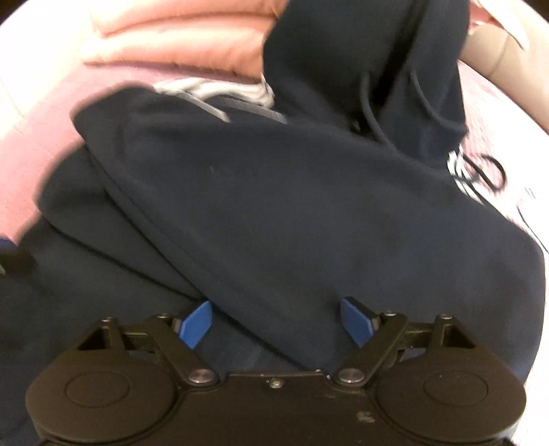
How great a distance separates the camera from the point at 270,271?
137 mm

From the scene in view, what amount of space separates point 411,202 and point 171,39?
351 mm

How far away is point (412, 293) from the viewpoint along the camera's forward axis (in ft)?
0.435

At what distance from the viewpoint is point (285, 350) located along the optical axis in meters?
0.121

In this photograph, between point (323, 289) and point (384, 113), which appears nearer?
point (323, 289)

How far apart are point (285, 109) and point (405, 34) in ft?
0.462

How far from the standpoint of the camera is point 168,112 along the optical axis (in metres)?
0.201

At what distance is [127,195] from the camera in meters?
0.161

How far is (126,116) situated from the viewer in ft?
0.639

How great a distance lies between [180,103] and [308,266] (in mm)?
194

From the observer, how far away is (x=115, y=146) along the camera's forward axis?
17.7 cm

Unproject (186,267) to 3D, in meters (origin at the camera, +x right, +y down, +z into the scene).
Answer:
(-0.053, 0.019, 0.137)

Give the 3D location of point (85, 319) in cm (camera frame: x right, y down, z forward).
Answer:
(-12.9, 5.7, 12.4)

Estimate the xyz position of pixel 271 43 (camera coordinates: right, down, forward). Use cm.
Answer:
(-0.8, -19.0, 20.0)

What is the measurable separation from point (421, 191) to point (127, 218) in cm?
21.5

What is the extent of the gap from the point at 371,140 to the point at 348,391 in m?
0.204

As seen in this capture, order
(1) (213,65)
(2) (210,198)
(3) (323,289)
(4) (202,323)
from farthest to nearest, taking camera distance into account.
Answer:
1. (1) (213,65)
2. (2) (210,198)
3. (3) (323,289)
4. (4) (202,323)

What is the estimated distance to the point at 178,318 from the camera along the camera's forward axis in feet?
0.290

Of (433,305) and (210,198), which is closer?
(433,305)

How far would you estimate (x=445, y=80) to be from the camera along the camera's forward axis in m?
0.167

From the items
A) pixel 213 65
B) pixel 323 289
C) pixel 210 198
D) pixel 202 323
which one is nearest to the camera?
pixel 202 323

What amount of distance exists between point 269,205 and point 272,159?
0.041m

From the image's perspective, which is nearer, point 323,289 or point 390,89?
point 323,289
